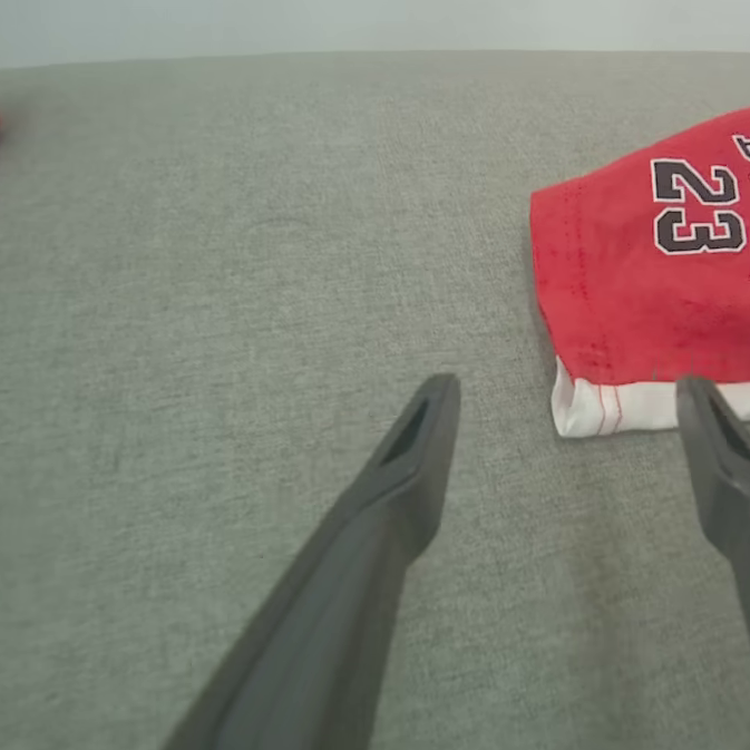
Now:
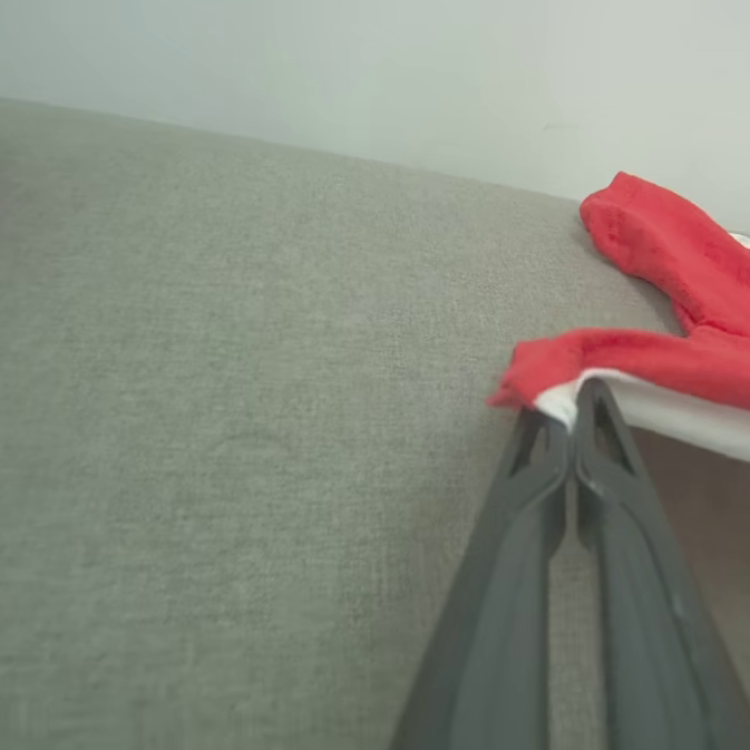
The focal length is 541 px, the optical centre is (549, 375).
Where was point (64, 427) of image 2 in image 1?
[126, 232]
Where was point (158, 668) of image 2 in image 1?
[230, 361]
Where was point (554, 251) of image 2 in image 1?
[530, 77]
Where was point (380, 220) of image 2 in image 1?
[362, 75]
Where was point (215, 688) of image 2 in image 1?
[277, 370]
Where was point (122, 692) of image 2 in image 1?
[205, 378]
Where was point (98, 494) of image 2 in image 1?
[162, 267]
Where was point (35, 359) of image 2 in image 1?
[93, 196]
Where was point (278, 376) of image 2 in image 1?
[290, 181]
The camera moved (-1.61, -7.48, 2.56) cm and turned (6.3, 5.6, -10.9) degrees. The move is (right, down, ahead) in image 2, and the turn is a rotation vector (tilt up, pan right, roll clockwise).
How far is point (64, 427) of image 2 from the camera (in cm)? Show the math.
Match in image 1: (126, 232)
Lens distortion: too large to triangulate
Depth by eye ≈ 15.1 cm
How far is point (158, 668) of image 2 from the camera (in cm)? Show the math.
Match in image 1: (230, 361)
Lens distortion: too large to triangulate
Depth by eye ≈ 12.1 cm
